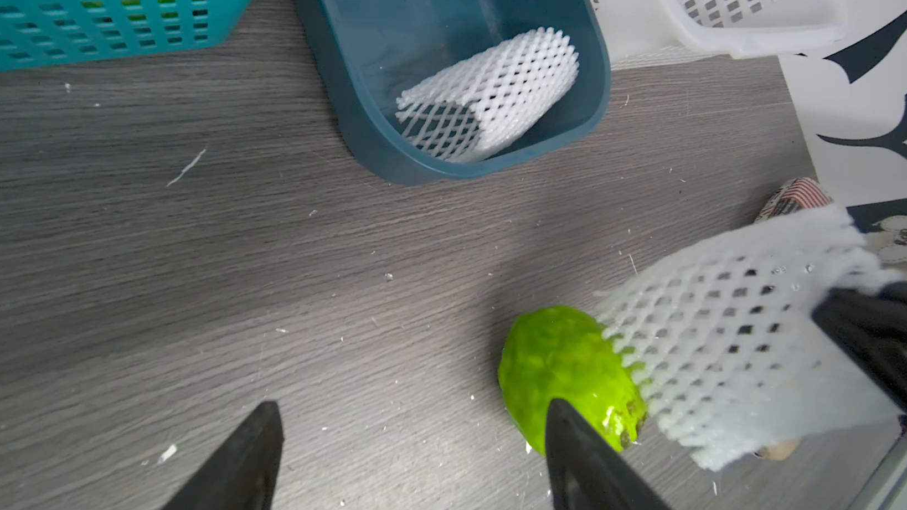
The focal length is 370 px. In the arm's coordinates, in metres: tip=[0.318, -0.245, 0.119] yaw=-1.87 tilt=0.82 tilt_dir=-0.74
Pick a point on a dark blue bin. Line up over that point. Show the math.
Dark blue bin: pixel (405, 9)
Going straight down, the gripper lands at: (320, 371)
Error right in the picture ≈ 0.039 m
Error up in the picture ≈ 0.203 m
Picture right, in the arm's axes = (cos(yaw), sin(yaw)) = (cos(-1.87), sin(-1.87)) = (-0.295, -0.956)
Picture up, in the arm's axes = (-sin(yaw), cos(yaw)) = (0.956, -0.295)
Move = error right * picture right + error up * picture up = 0.039 * (-0.295, -0.956) + 0.203 * (0.956, -0.295) = (0.183, -0.097) m
Target = tip + move = (0.318, -0.245) + (0.183, -0.097) = (0.501, -0.342) m
Length of the move = sqrt(0.183^2 + (-0.097)^2) = 0.207 m
Already lined up (within 0.02 m)? 0.207 >= 0.02, so no
